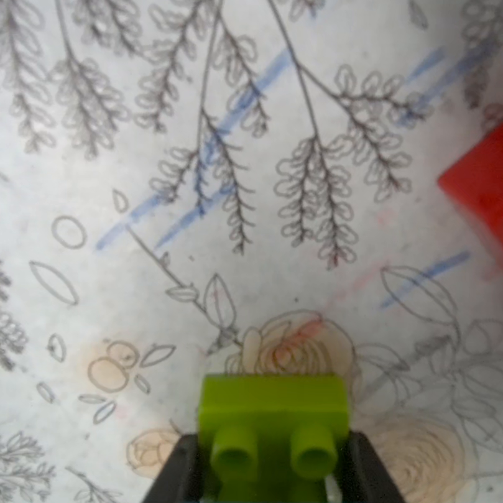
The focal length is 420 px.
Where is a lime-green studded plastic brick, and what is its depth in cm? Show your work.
Location: (271, 421)
Opposite edges: (199, 439), (346, 439)
Apparent span = 346 − 199 = 147 px
Real span ≈ 3.1 cm
Distance from the camera = focal length × real span ÷ apparent span = 420 × 3.1 ÷ 147 = 8.9 cm
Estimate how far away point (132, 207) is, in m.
0.08
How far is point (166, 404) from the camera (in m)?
0.10
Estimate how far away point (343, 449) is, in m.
0.09
